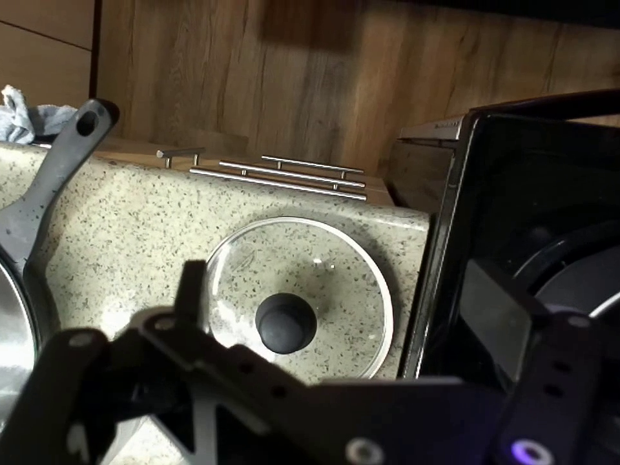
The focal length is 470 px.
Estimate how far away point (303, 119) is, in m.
1.269
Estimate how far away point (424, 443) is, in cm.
8.1
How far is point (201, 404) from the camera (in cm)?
9.5
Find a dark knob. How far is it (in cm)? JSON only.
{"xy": [286, 317], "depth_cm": 40.8}
